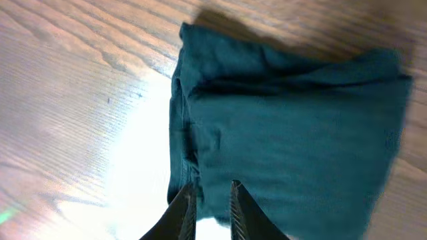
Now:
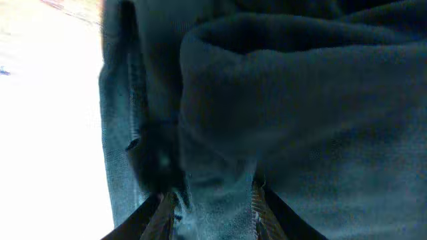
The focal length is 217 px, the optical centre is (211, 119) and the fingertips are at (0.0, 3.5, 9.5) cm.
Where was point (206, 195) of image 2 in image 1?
[203, 157]
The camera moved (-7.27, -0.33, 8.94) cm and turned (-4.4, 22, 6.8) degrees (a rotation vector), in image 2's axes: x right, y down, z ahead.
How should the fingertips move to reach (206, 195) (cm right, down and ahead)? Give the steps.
Match in image 1: (203, 157)
Lens distortion: small
Without the rotation = (203, 157) rotated by (4.4, -22, -6.8) degrees = (119, 148)
Shift in x = 119 − 206 = -87 px
Pixels from centre = 119 − 211 = -92 px
Depth = (focal length × move right − pixels from centre × move ahead) / shift = (217 × (-7.27) − (-92) × 8.94) / (-87) = (-1577.59 − (-822.48)) / (-87) = -755.11 / (-87) = 8.7 cm
Right of the camera = (x − centre x) × depth / focal length = (206 − 211) × 8.7 / 217 = -0.2 cm
Down from the camera = (y − centre y) × depth / focal length = (195 − 119) × 8.7 / 217 = 3.0 cm
From the fingertips = (right, down, depth) − fingertips = (-0.2, 3.0, 8.7) − (0.0, 3.5, 9.5) = (-0.2, -0.5, -0.8) cm
Between the fingers? yes
